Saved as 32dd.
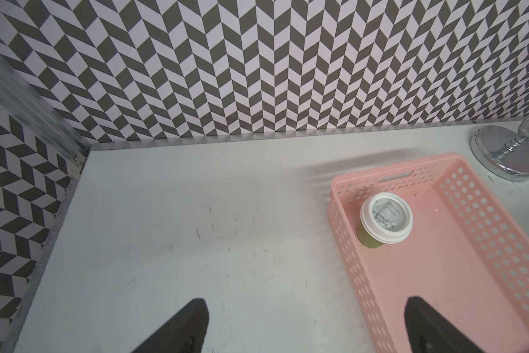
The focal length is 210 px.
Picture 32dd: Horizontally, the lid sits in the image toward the right.
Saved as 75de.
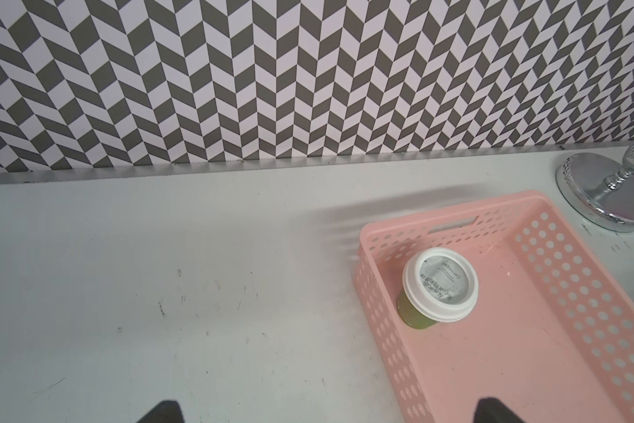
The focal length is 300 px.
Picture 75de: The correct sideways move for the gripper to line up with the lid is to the right.
